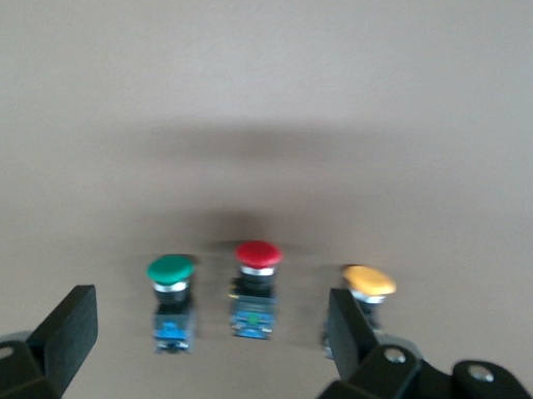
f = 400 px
lateral delta fingertips to the green button seen at (171, 302)
Measure in cm. Answer in JSON. Positive means left. -> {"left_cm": 4.8}
In the gripper's own coordinates, how far up or down is the green button seen at (171, 302) from its approach axis? Measure in cm. Answer in JSON. Count up as positive. -> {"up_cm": -8.8}
Give me the depth of the green button seen at (171, 302). Measure in cm. Answer in JSON. -> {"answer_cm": 33.9}
